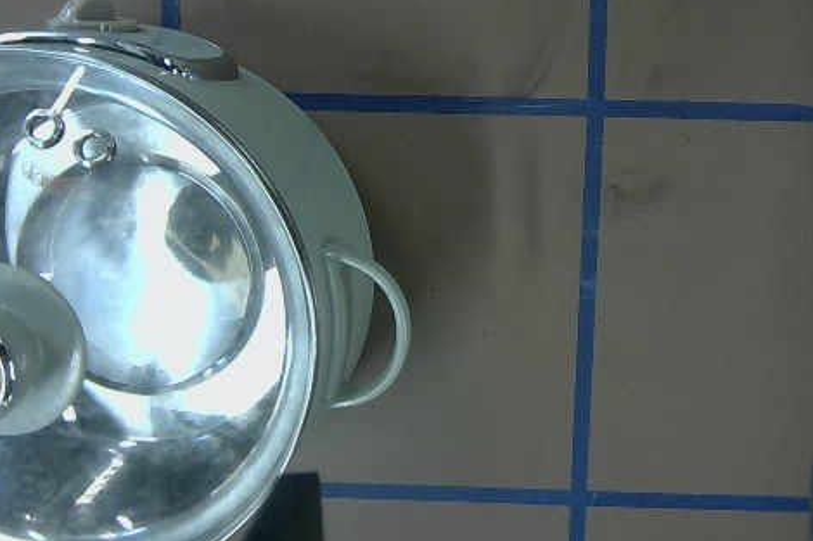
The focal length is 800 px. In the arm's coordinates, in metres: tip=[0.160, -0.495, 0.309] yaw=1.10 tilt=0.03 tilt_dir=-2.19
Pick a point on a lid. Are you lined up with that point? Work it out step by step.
Lid: pixel (94, 180)
Going straight down, the gripper lands at: (538, 241)
Gap right in the picture ≈ -0.225 m
Gap up in the picture ≈ 0.044 m
Picture right, in the arm's axes = (cos(yaw), sin(yaw)) = (cos(1.10), sin(1.10)) = (0.454, 0.891)
Picture up, in the arm's axes = (-sin(yaw), cos(yaw)) = (-0.891, 0.454)
Move = gap right * picture right + gap up * picture up = -0.225 * (0.454, 0.891) + 0.044 * (-0.891, 0.454) = (-0.141, -0.180) m
Target = tip + move = (0.160, -0.495) + (-0.141, -0.180) = (0.019, -0.675) m
Length of the move = sqrt((-0.141)^2 + (-0.180)^2) = 0.229 m
Lined up (within 0.02 m)? 0.229 >= 0.02, so no
